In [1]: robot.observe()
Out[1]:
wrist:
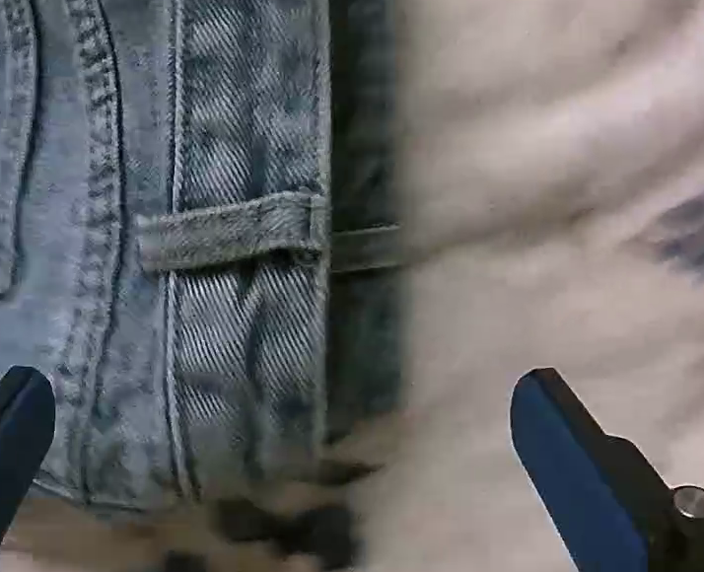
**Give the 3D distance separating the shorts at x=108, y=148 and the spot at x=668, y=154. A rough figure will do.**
172 mm

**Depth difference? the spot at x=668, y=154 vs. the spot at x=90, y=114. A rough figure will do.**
33 mm

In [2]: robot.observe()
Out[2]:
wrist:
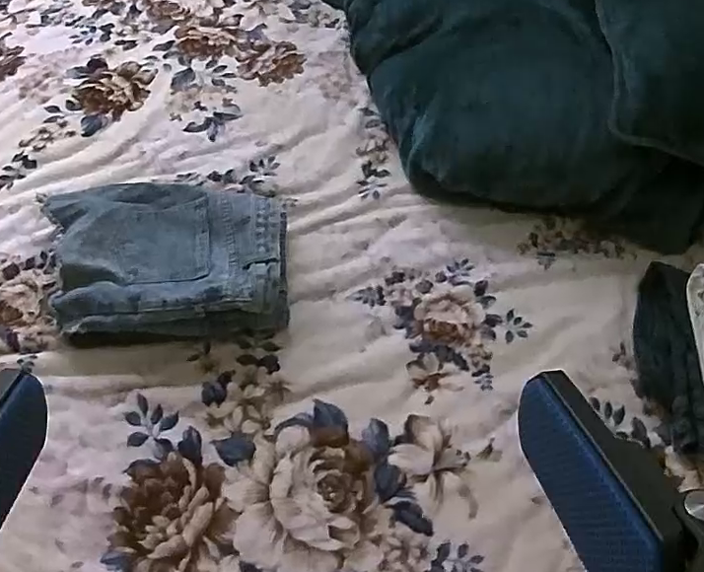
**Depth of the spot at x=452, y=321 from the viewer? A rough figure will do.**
844 mm

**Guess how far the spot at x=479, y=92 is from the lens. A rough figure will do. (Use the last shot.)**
894 mm

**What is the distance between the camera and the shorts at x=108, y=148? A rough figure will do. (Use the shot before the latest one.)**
146 mm

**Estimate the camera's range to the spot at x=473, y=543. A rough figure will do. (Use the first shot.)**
185 mm

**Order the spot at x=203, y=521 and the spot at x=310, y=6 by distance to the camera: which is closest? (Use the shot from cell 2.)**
the spot at x=203, y=521

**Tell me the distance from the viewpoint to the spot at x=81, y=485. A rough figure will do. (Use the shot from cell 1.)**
147 mm

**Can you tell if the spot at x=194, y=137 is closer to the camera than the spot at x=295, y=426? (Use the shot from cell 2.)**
no

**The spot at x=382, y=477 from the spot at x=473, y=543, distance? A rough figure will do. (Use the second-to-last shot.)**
39 mm

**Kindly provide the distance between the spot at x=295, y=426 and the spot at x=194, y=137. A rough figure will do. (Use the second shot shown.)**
526 mm

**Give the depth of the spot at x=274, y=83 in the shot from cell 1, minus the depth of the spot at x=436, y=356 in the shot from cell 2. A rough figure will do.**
-666 mm

